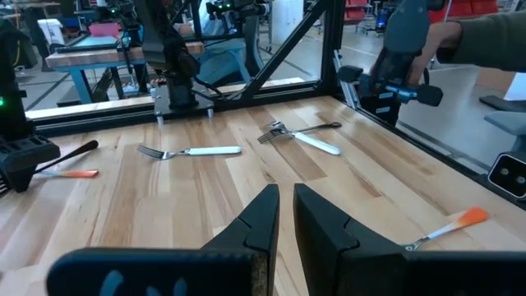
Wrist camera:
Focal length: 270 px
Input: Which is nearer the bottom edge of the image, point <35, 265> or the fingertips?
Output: Point <35, 265> is closer to the bottom edge than the fingertips.
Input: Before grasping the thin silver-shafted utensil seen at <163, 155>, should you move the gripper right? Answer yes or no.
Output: No.
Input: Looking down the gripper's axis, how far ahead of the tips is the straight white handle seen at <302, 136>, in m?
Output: Counting only the direction the gripper points, the straight white handle seen at <302, 136> is ahead of the jaw tips by 0.366 m.
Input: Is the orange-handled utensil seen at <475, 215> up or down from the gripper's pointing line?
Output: In the gripper frame, pointing straight at the orange-handled utensil seen at <475, 215> requires the gripper to move down.
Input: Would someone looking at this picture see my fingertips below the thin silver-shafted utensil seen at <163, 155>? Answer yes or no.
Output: Yes.
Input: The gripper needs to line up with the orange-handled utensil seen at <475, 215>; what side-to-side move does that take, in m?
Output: Measured left/right from the fingertips, the orange-handled utensil seen at <475, 215> sits 0.239 m right.
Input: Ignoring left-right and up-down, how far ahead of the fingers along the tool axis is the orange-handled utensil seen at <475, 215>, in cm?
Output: Projected onto the approach axis, the distance from the fingertips to the orange-handled utensil seen at <475, 215> comes to 17.1 cm.
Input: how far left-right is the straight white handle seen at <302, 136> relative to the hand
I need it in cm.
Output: The lateral move that lines the hand up with the straight white handle seen at <302, 136> is 5.6 cm right.
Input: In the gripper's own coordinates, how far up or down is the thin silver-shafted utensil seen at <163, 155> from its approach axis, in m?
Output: The gripper's vertical error to the thin silver-shafted utensil seen at <163, 155>, expressed in its own frame, is 0.108 m down.
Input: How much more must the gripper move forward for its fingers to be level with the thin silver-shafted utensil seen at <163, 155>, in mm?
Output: The remaining forward travel before the fingers are even with the thin silver-shafted utensil seen at <163, 155> is 324 mm.
